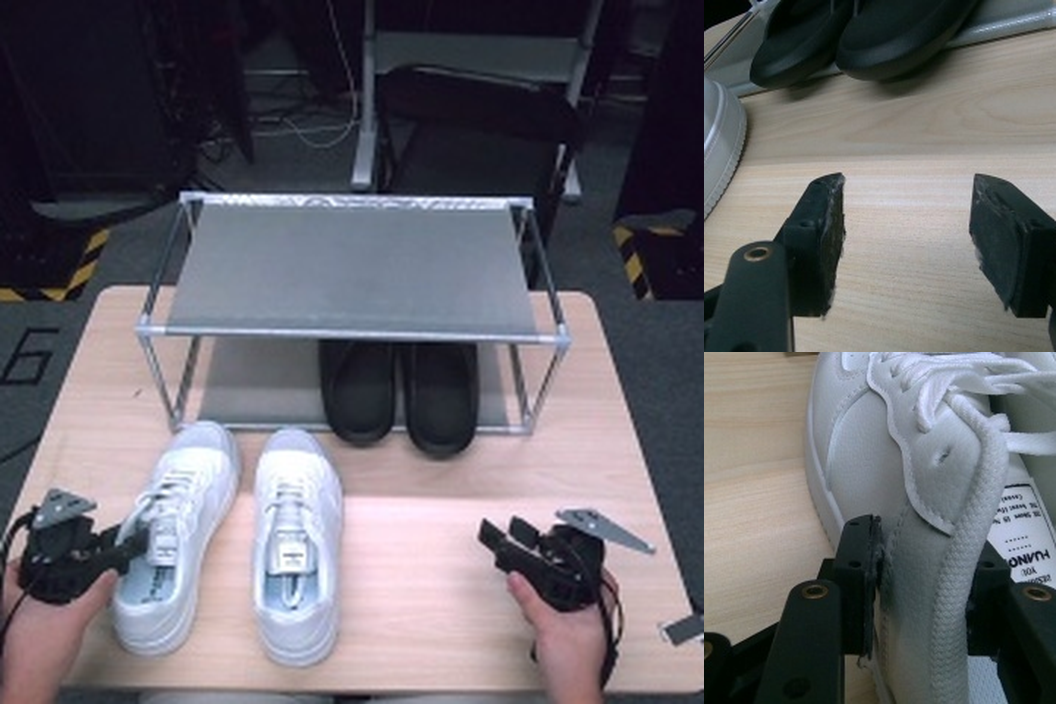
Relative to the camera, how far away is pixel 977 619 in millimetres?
78

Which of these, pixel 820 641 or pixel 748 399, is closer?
pixel 820 641

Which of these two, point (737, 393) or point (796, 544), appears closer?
point (796, 544)

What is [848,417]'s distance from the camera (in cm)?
15.1

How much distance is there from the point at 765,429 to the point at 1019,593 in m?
0.174

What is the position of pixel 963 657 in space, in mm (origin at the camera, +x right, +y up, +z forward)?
(20, -31, 77)

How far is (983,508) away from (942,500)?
1.1cm

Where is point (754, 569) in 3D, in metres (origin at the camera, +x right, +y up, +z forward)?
(-0.060, -0.020, 0.153)

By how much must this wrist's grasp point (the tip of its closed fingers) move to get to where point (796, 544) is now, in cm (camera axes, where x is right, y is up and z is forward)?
(-5.2, -0.1, 4.9)

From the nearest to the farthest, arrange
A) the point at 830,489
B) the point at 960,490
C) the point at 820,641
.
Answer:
the point at 820,641, the point at 960,490, the point at 830,489

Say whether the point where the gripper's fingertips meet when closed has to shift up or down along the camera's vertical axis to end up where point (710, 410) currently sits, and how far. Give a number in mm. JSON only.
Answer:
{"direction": "up", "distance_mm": 79}

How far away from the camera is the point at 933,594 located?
76mm

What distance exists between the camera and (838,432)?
15.5 centimetres

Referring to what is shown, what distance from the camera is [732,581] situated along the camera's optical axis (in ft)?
0.490

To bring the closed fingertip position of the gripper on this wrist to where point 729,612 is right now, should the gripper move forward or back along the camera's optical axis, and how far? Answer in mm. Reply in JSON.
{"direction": "forward", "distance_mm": 30}

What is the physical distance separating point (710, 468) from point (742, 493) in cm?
2.4

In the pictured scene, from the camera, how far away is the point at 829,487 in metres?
0.157

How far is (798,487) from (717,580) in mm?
63

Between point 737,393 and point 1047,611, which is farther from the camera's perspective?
point 737,393

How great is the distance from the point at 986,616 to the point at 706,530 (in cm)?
14.0

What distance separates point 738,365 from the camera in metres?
0.212

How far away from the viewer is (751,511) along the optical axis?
0.547ft

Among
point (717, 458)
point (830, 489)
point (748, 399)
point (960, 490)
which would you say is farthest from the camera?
point (748, 399)

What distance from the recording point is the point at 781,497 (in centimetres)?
17.3

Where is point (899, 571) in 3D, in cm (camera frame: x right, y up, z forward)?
(0.5, -1.2, 8.7)

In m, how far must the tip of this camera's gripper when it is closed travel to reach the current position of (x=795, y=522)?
0.077

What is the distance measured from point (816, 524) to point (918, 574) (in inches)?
3.91
